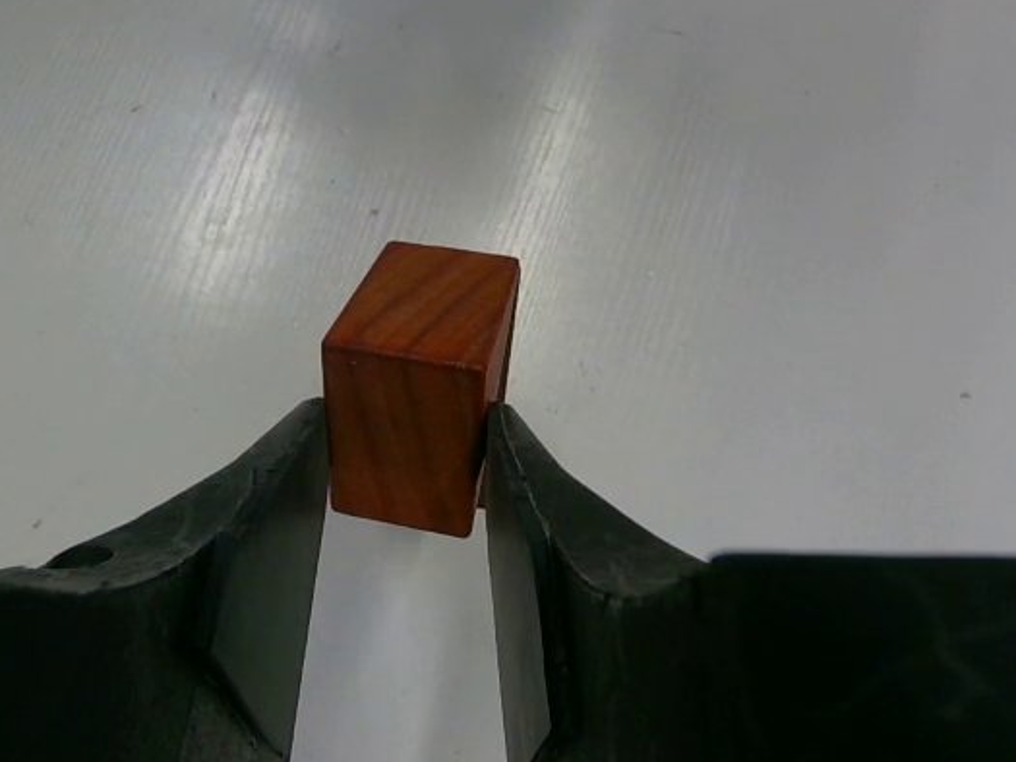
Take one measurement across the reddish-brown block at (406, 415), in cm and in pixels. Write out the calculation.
True span ≈ 5.7 cm
Edges: (391, 523), (430, 246)
Apparent span = sqrt((430 - 391)^2 + (523 - 246)^2) = 280 px
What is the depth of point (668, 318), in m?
0.327
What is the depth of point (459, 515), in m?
0.150
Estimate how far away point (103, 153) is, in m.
0.323
